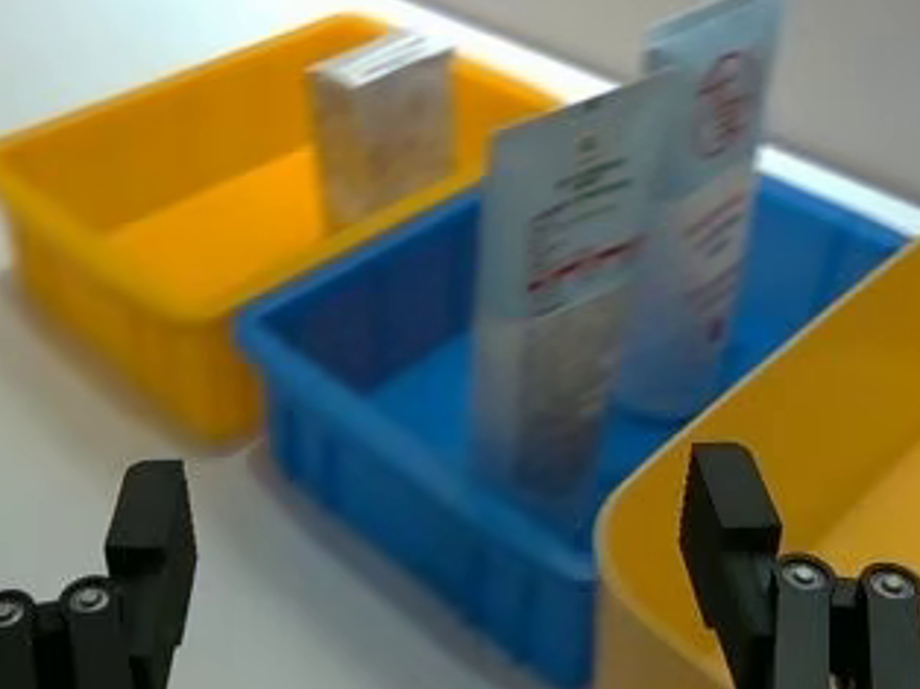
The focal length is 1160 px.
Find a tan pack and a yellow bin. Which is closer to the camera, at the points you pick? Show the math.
Tan pack: pixel (385, 112), depth ≈ 51.2 cm
Yellow bin: pixel (139, 221), depth ≈ 62.0 cm
Depths: 51.2 < 62.0
Closer to the camera: tan pack
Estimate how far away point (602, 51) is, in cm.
73.9
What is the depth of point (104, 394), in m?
0.524
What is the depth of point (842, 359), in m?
0.372
